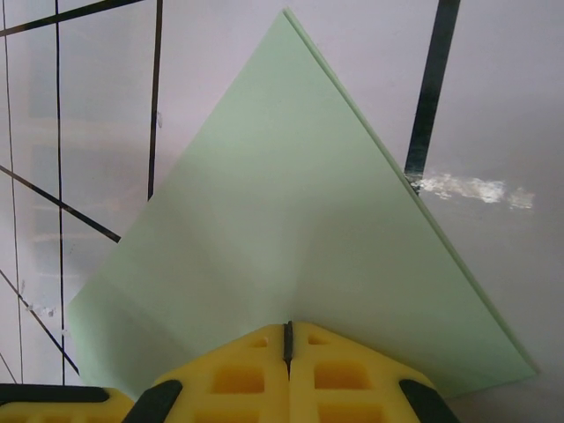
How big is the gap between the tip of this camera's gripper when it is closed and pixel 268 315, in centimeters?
1.2

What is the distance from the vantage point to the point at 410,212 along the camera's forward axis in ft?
0.238

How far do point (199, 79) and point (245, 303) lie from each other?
0.239ft

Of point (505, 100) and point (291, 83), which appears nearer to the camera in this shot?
point (505, 100)

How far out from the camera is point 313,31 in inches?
3.27

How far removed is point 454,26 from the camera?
0.209 ft

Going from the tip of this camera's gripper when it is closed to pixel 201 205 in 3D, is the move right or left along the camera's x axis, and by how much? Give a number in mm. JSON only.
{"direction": "left", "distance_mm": 29}

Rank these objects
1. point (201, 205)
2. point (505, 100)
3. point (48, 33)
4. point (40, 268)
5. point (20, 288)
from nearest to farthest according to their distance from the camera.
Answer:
1. point (505, 100)
2. point (201, 205)
3. point (48, 33)
4. point (40, 268)
5. point (20, 288)

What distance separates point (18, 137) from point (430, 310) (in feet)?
0.949

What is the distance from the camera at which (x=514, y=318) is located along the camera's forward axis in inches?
2.45

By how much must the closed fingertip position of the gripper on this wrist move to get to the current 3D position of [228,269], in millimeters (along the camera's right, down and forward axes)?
(-19, -17, 19)

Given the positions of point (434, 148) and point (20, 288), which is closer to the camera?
point (434, 148)

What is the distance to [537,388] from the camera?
2.40 inches

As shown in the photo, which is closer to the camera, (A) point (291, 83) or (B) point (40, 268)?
(A) point (291, 83)

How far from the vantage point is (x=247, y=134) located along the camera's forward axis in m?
0.100

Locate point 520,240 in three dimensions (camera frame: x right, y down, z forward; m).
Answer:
(0.042, 0.004, 0.061)

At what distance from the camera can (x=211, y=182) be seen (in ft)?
0.370

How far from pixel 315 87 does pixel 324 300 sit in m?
0.053

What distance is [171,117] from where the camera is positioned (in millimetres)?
123

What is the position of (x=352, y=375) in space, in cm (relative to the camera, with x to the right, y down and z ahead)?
(1.4, 3.3, 7.0)

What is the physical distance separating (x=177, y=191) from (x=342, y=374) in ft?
0.278

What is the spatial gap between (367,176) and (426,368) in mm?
43

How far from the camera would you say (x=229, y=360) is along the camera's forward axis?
7.1 centimetres

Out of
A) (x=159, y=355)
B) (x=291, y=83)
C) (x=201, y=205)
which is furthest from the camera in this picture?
(x=159, y=355)

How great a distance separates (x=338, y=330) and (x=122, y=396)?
72 mm

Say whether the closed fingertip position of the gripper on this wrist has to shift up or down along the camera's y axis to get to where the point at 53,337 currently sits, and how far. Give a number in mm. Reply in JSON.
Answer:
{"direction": "down", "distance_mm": 49}

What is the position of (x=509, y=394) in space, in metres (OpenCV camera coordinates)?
(0.042, 0.033, 0.064)
